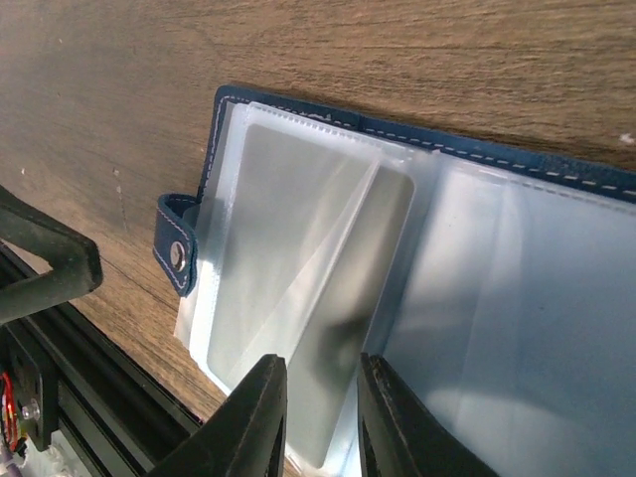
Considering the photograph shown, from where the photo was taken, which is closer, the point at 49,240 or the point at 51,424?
the point at 49,240

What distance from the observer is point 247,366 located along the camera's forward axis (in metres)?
0.121

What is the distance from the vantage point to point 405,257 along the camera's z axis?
8.6 centimetres

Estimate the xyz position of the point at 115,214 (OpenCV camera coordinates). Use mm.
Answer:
(-100, -12, 192)

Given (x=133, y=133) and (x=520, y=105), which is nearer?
(x=520, y=105)

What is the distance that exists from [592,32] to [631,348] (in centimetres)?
5.6

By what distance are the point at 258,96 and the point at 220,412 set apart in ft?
0.298

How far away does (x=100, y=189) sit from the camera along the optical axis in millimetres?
199

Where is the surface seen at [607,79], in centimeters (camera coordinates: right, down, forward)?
(5.3, -2.9, 7.0)

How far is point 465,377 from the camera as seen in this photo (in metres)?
0.079

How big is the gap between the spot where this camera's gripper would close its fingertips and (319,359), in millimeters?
7

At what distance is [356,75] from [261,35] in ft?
0.129

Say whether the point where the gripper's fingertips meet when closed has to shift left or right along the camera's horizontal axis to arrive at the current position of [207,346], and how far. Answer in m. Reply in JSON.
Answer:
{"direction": "left", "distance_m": 0.040}

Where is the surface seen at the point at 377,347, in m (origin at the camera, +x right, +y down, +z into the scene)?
(0.015, 0.026, 0.094)

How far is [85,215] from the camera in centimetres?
21.4

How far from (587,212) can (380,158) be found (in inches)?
1.58

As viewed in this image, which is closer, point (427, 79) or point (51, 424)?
point (427, 79)

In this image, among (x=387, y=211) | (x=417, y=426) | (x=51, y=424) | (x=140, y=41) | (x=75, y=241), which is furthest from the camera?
(x=51, y=424)

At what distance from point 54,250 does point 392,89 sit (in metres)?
0.106

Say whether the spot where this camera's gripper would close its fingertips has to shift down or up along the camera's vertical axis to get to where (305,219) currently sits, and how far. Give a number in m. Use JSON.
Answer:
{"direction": "up", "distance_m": 0.039}

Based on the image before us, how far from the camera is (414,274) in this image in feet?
0.282

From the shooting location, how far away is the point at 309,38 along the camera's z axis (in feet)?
0.359

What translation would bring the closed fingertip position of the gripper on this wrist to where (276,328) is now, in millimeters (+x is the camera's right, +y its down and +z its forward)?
(-13, -9, 15)

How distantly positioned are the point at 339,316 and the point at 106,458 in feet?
0.697

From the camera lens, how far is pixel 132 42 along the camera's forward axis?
16.7 cm

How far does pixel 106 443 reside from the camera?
223mm

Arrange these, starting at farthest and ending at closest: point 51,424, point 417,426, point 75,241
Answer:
point 51,424, point 75,241, point 417,426
